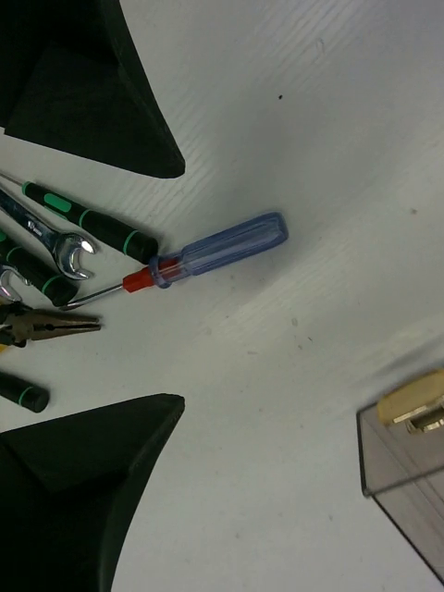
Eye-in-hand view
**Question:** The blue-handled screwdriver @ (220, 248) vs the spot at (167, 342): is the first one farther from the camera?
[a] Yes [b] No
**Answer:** [b] No

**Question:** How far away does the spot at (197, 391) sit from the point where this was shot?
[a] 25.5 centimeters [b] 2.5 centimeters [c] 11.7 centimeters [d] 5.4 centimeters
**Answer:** [a] 25.5 centimeters

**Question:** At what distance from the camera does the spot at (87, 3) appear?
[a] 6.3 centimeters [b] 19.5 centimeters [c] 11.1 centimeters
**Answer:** [a] 6.3 centimeters

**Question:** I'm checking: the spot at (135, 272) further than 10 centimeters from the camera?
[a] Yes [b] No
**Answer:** [a] Yes

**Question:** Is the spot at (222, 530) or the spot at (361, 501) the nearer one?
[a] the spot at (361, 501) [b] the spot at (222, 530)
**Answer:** [a] the spot at (361, 501)

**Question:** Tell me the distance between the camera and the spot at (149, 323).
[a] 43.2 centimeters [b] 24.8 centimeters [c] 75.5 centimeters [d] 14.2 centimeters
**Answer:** [b] 24.8 centimeters

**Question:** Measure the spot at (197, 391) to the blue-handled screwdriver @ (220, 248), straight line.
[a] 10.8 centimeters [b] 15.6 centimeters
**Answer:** [a] 10.8 centimeters

